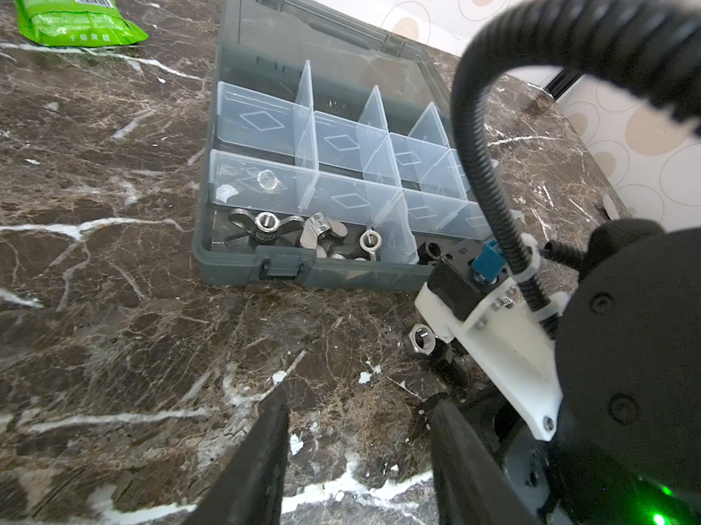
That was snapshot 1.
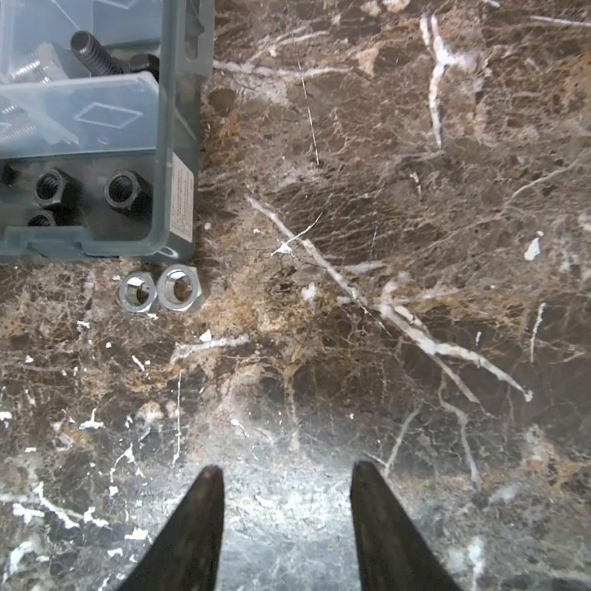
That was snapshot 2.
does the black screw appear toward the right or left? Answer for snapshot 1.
Right
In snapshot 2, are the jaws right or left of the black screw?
Right
